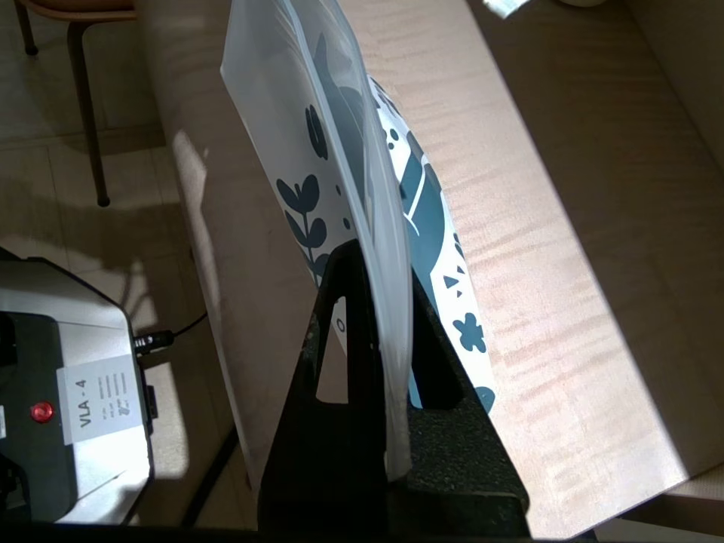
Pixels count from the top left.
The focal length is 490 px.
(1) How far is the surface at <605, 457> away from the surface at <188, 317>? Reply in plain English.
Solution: Best guess: 83.6 cm.
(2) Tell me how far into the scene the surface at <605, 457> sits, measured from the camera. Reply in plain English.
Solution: It's roughly 25.6 cm from the lens.
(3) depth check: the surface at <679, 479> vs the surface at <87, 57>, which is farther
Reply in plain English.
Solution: The surface at <87, 57>, I'd say.
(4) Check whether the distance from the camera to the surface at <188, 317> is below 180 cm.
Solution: yes
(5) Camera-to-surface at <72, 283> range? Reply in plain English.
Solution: 67.1 cm from the camera.
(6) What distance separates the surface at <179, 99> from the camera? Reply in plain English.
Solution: I'd estimate 26.3 cm.
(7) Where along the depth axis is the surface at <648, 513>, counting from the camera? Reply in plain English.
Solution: It's about 26.7 cm away.
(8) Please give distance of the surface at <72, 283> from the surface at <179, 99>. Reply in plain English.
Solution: Straight line: 53.0 cm.
